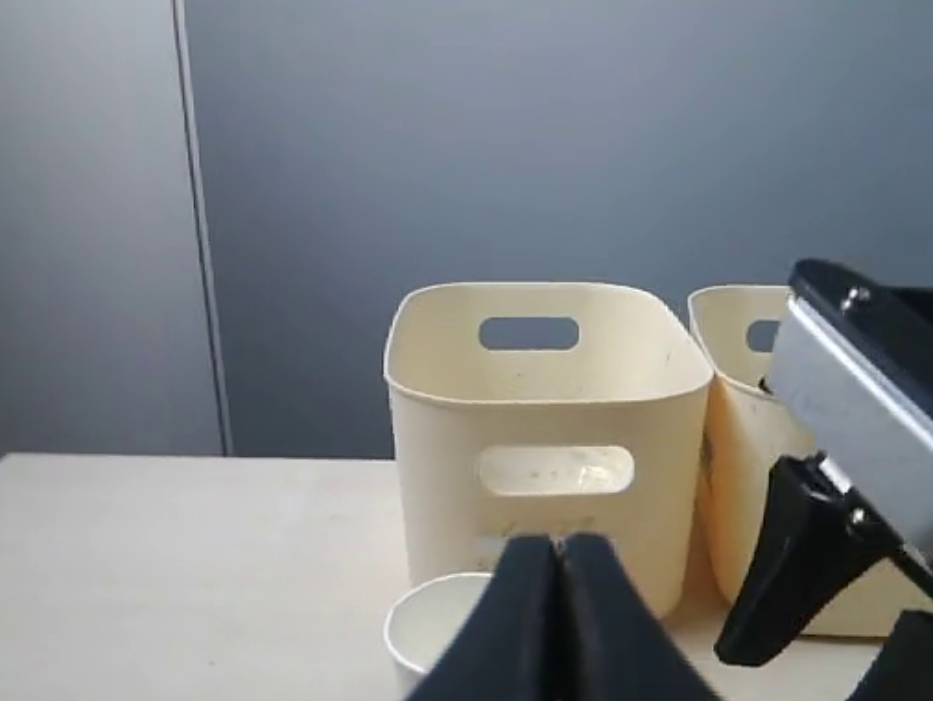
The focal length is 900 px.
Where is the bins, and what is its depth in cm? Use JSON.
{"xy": [550, 386], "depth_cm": 64.6}
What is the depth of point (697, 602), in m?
0.502
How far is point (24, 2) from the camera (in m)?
0.794
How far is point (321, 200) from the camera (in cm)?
93.1
